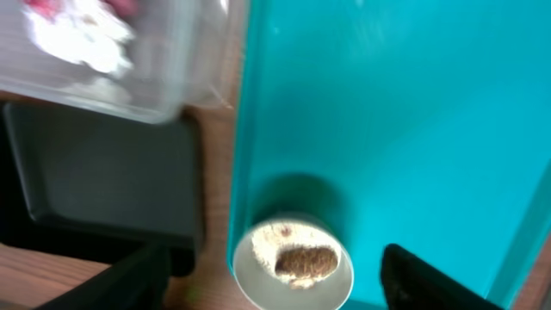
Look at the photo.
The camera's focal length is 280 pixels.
[request] The teal tray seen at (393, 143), relative to the gripper: left side or right side?
[reply] Right, judging by the image.
[request] Robot self-check: advance 43 cm in gripper direction; still short of the teal tray? (yes/no)
[reply] No.
